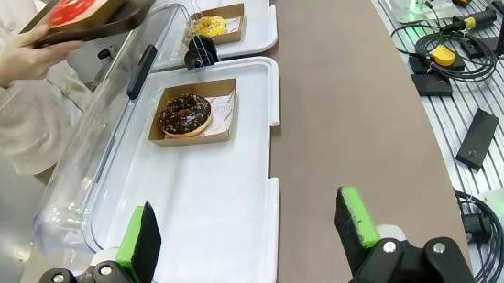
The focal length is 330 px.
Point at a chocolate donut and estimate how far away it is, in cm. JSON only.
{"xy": [186, 114], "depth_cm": 56.2}
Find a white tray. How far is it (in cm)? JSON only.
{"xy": [213, 195], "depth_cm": 46.3}
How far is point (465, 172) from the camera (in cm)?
49.6
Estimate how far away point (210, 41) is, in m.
0.650
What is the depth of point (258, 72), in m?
0.620
